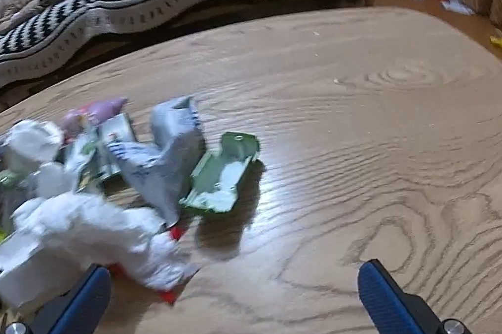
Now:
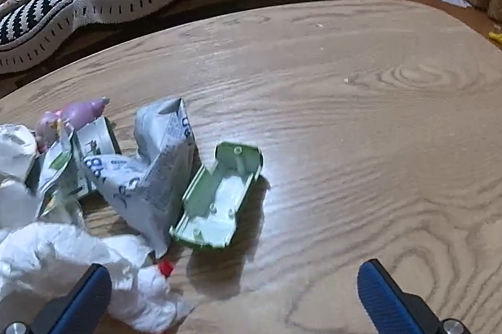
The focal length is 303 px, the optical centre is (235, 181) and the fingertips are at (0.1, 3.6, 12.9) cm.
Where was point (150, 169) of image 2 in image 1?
[165, 151]
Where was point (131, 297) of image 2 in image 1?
[144, 258]
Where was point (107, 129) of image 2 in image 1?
[127, 124]
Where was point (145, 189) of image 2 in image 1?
[161, 167]
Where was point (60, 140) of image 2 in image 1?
[85, 131]
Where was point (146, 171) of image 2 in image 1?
[162, 153]
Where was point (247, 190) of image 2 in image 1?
[246, 170]
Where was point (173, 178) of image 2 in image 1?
[184, 160]
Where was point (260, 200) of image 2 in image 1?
[257, 180]
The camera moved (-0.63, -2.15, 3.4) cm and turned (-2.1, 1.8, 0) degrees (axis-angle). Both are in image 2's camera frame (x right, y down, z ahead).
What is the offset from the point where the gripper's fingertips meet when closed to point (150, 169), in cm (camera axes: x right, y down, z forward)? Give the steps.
In image 1: (165, 151)
Lens distortion: small
With the camera's turn undone = (165, 151) rotated by (2.1, -1.8, 0) degrees = (155, 139)
Shift in y = 139 - 169 = -30 px
Pixels from centre = 139 - 181 = -42 px
Depth = (focal length * move down - pixels from centre * move ahead) / shift = (303 * (-2.15) - (-42) * 3.4) / (-30) = (-651.45 - (-142.8)) / (-30) = -508.65 / (-30) = 17.0 cm
Right of the camera ~ -4.9 cm
Down from the camera ~ -0.7 cm
From the fingertips = (right, down, depth) - fingertips = (-4.9, -0.7, 17.0) - (0.1, 3.6, 12.9) = (-5.0, -4.3, 4.1) cm
Is that point where the fingertips would close? no
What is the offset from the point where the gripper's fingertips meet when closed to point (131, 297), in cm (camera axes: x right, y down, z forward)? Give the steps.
In image 1: (144, 258)
Lens distortion: too large to triangulate
Depth ~ 14.6 cm
Right of the camera ~ -5.5 cm
Down from the camera ~ 6.2 cm
From the fingertips = (right, down, depth) - fingertips = (-5.5, 6.2, 14.6) - (0.1, 3.6, 12.9) = (-5.6, 2.6, 1.7) cm
Is that point where the fingertips would close? no
